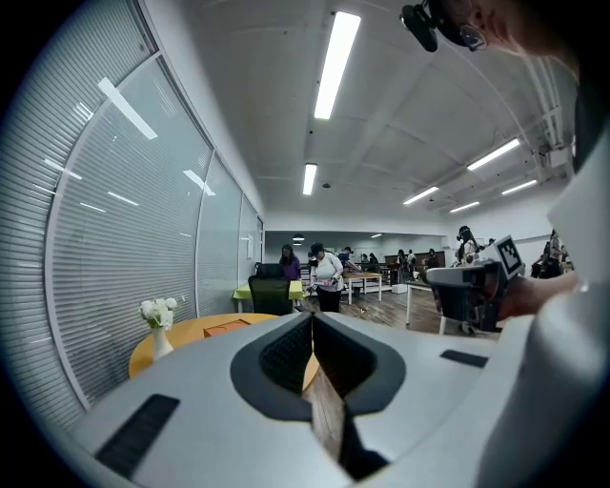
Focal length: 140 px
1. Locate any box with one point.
<226, 327>
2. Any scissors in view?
no
